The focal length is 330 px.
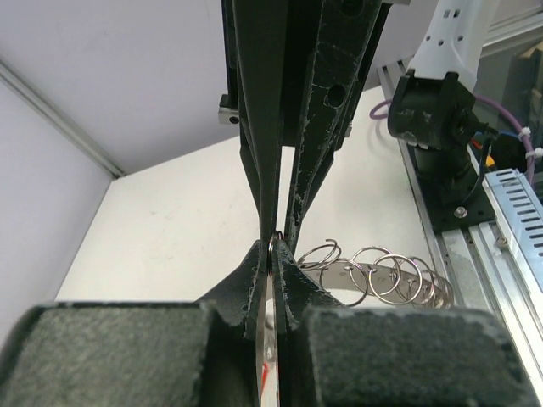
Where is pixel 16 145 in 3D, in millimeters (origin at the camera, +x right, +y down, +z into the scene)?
(-542, -130, 698)

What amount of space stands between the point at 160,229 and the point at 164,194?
10.1cm

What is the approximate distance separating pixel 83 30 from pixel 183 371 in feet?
2.56

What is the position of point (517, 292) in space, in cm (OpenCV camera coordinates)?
(25.2, 8.8, 33.7)

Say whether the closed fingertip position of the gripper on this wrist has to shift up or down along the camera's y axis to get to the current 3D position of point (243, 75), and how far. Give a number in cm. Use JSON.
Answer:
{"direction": "up", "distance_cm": 7.2}

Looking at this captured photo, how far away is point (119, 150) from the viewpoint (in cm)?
87.6

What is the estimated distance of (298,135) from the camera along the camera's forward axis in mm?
146

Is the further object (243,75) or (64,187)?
(64,187)

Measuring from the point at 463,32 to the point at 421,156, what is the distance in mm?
143

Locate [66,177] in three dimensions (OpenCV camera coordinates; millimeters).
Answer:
(-490, -70, 786)

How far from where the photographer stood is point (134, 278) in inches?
23.55

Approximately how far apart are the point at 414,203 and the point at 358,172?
0.11m

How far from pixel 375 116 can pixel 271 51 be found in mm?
494

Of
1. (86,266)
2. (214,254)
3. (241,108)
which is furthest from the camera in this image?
(86,266)

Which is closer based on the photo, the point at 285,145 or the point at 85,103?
the point at 285,145

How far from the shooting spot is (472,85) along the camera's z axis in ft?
1.17

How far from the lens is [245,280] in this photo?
9.7 centimetres

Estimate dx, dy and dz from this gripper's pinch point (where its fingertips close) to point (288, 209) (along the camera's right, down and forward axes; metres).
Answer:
(0.007, -0.017, 0.006)

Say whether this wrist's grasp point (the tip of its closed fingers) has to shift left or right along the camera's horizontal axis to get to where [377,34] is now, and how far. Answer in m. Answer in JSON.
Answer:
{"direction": "right", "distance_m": 0.049}

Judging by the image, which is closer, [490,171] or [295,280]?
[295,280]

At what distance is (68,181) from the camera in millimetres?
788

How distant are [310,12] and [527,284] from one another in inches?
14.14

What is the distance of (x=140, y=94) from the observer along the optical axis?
73.4cm

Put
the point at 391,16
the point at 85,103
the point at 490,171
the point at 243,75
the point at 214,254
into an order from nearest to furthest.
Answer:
the point at 243,75 → the point at 490,171 → the point at 214,254 → the point at 391,16 → the point at 85,103

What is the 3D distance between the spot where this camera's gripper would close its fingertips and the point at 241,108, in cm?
8.1

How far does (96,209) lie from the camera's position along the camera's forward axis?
0.84m

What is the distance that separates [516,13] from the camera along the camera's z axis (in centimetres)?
57.6
